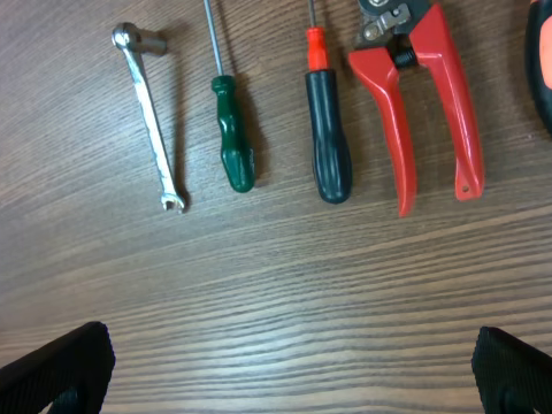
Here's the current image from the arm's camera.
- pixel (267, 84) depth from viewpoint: 23.2 cm.
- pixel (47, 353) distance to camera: 7.6 cm.
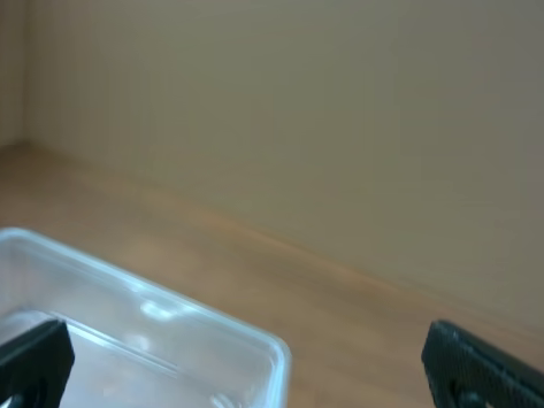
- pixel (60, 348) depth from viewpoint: 8.7 cm.
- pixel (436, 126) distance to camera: 54.8 cm.
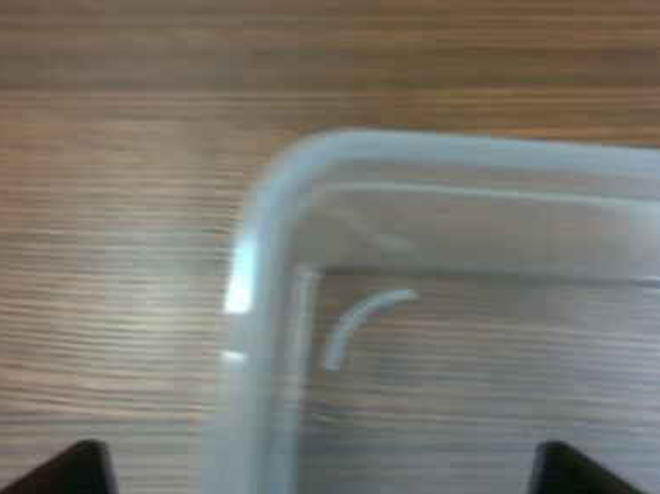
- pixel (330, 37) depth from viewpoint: 19.5 cm.
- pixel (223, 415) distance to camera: 17.7 cm.
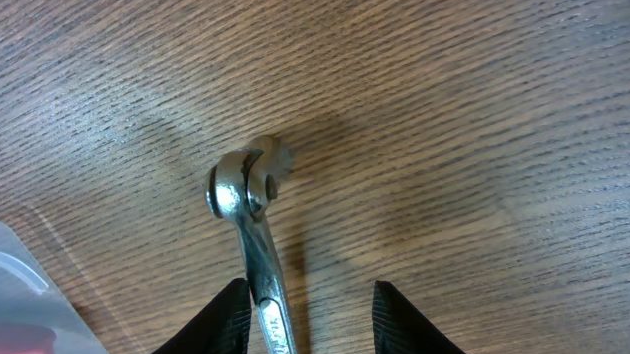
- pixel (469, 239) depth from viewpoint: 10.6 cm.
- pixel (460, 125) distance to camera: 9.6 cm.
